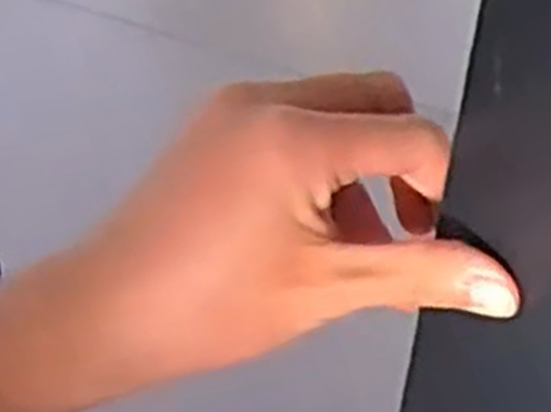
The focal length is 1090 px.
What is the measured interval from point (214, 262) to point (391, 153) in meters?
0.062

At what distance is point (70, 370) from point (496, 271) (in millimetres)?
128

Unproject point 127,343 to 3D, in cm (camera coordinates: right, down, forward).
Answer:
(-4.3, 4.1, 31.9)

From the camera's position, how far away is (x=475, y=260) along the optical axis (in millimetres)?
314

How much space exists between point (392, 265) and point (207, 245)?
0.054 m

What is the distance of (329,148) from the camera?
0.319 metres

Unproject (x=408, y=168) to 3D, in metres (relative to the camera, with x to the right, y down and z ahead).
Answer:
(0.040, -0.011, 0.334)

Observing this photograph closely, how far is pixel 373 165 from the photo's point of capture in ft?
1.074

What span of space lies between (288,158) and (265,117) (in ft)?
0.049

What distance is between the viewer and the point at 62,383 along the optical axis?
0.328 meters

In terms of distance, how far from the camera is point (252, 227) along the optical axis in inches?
12.26

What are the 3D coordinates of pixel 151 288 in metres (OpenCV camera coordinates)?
(-0.036, 0.024, 0.314)

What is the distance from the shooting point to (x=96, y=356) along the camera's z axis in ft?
1.054

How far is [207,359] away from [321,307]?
1.51 inches

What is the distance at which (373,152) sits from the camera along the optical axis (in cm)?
32.5

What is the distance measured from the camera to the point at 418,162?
33.3cm

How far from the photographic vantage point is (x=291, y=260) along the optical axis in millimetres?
317

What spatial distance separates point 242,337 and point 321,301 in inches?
1.04
